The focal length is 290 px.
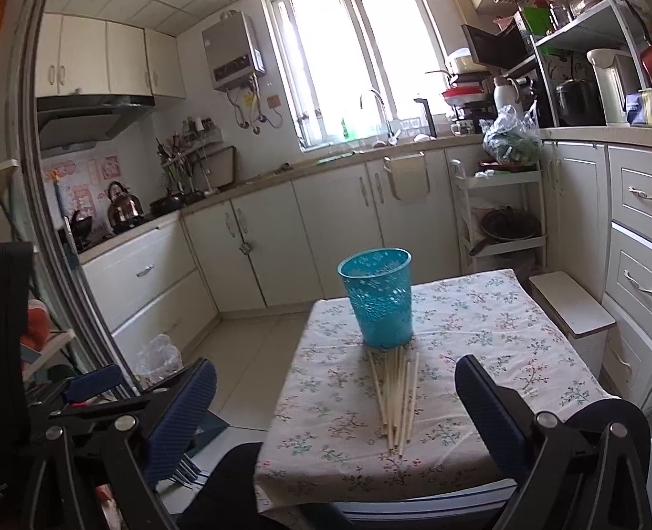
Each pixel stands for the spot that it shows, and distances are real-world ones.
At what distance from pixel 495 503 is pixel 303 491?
1.720 feet

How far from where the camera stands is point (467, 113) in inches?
53.71

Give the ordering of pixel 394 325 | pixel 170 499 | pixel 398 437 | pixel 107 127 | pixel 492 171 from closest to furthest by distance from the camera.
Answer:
pixel 398 437 < pixel 394 325 < pixel 170 499 < pixel 492 171 < pixel 107 127

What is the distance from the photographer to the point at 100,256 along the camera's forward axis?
1.03 m

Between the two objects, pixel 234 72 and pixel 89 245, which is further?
pixel 234 72

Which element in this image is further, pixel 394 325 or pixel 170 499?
pixel 170 499

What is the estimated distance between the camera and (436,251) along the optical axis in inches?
53.16

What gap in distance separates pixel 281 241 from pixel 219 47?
144.1 centimetres

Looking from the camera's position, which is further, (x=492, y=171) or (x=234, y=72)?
(x=234, y=72)

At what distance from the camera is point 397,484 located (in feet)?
0.90

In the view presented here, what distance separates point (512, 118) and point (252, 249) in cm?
140.3

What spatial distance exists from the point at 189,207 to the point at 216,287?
1.703 feet

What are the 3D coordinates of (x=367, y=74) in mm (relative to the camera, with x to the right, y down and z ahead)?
(260, -1250, 1615)

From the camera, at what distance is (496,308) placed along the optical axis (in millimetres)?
528

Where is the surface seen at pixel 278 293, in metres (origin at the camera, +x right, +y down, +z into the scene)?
(-0.266, 0.162, 1.647)

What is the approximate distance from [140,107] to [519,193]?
6.972 ft

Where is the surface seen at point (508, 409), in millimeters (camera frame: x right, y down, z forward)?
(59, 46, 73)

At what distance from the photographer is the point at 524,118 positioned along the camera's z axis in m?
0.83

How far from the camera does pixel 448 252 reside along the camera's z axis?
1.33m

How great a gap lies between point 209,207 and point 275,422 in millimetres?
1387

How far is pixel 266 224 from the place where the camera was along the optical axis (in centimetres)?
150.2

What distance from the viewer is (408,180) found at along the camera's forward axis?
1.15m

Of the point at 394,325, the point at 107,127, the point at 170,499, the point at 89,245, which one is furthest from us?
the point at 107,127
